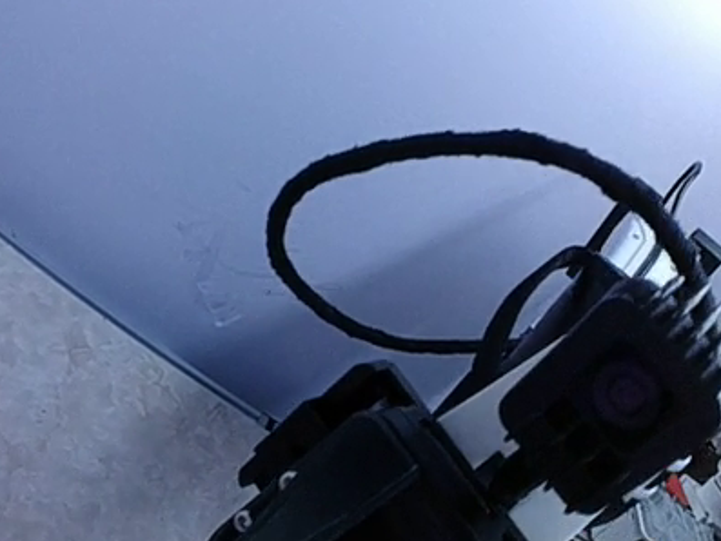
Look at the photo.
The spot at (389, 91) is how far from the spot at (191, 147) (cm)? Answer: 22.1 cm
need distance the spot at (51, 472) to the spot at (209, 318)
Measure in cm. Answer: 30.5 cm
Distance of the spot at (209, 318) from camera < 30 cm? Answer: no
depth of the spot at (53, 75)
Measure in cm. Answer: 66.1 cm
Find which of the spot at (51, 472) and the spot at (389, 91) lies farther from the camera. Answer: the spot at (389, 91)
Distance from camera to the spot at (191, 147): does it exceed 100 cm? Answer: no
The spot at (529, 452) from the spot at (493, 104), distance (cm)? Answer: 53.6 cm
